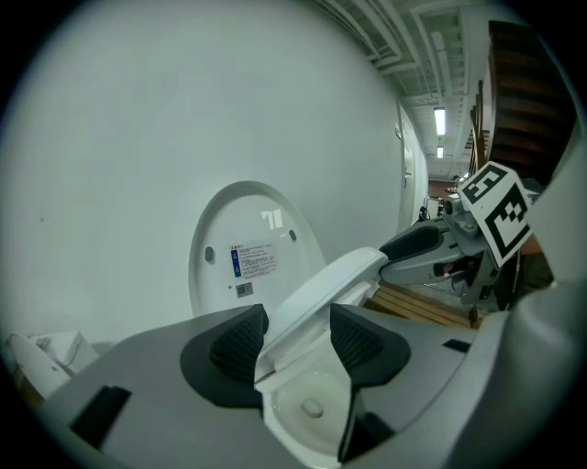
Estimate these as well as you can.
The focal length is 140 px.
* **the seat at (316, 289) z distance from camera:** 9.8cm
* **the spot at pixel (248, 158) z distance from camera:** 42.2cm
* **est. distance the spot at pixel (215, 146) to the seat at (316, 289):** 48.8cm
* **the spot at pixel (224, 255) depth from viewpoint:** 36.3cm
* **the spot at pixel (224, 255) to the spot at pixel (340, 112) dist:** 95.6cm
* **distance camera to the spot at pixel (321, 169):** 62.8cm
